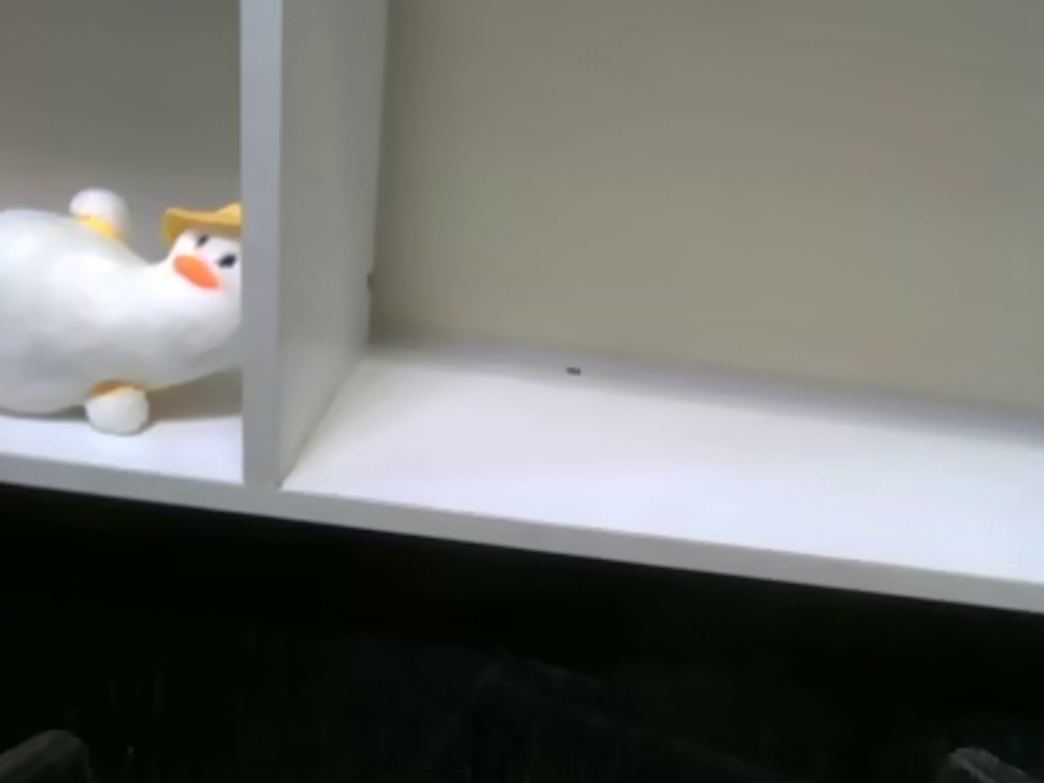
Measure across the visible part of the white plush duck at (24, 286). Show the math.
True span ≈ 7.5 cm
Endpoints: (12, 408), (32, 212)
Span in the image = √((32 − 12)² + (408 − 212)²) = 197 px
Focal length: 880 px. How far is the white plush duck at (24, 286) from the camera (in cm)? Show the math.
Depth = focal length × true span ÷ span in the image = 880 × 7.5 ÷ 197 = 33.5 cm
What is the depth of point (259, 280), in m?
0.29
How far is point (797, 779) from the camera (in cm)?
34.2
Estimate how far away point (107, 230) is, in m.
0.35
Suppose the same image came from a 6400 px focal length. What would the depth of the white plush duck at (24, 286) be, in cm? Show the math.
Depth = focal length × true span ÷ span in the image = 6400 × 7.5 ÷ 197 = 243.7 cm
